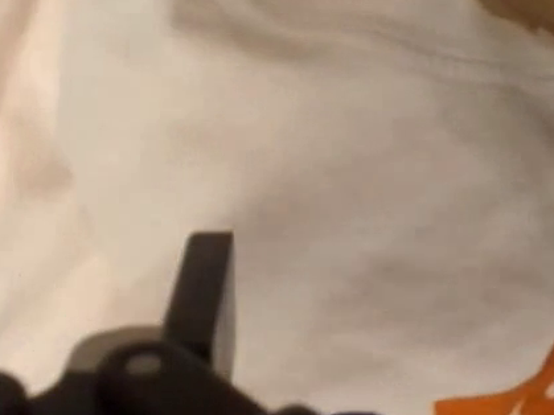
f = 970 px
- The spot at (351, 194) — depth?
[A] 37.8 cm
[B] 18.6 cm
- [B]
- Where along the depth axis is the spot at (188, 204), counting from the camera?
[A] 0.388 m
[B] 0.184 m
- [B]
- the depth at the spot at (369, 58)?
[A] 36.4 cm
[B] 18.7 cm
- [B]
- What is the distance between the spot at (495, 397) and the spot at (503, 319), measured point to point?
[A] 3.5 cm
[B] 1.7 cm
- [B]
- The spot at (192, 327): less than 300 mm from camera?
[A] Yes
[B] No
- [A]
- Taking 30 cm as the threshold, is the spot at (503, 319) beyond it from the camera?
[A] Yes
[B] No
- [B]
